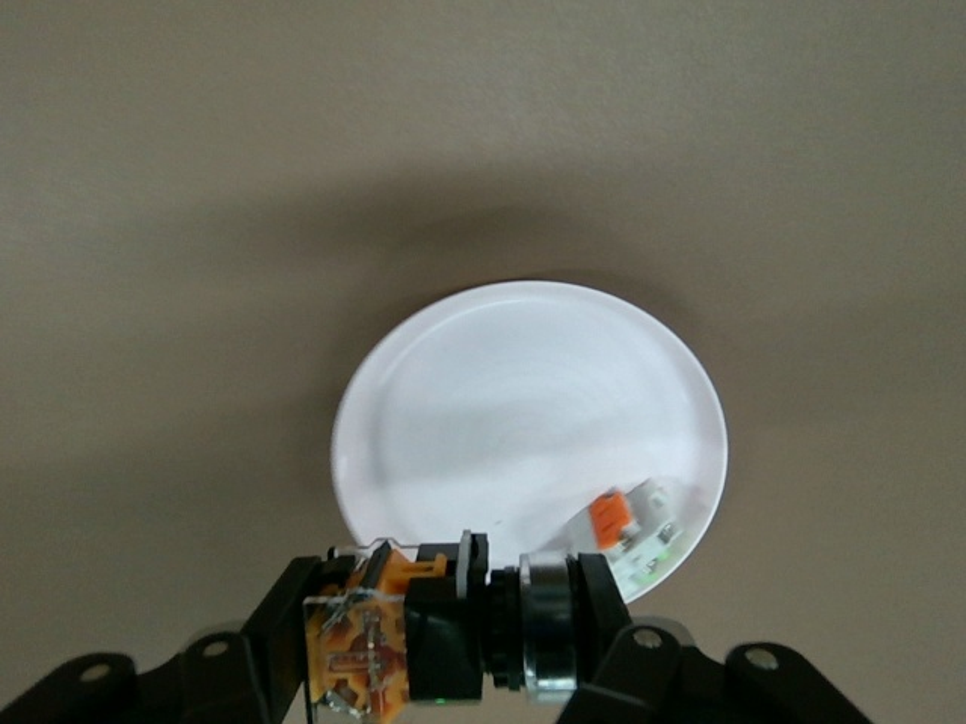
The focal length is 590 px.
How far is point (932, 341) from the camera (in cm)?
27.3
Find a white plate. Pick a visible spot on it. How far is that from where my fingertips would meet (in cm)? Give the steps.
Where the fingertips would meet: pixel (448, 576), depth ≈ 16.4 cm
White plate: pixel (521, 398), depth ≈ 28.1 cm
Ahead = object depth - fingertip depth = 28.1 - 16.4 = 11.7 cm
Right of the fingertips ≈ 2.8 cm
Down from the fingertips ≈ -4.3 cm
Total distance = sqrt(ahead^2 + right^2 + down^2) = sqrt(11.7^2 + 2.8^2 + (-4.3)^2) = 12.8 cm
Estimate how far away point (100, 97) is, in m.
0.24
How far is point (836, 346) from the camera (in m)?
0.28
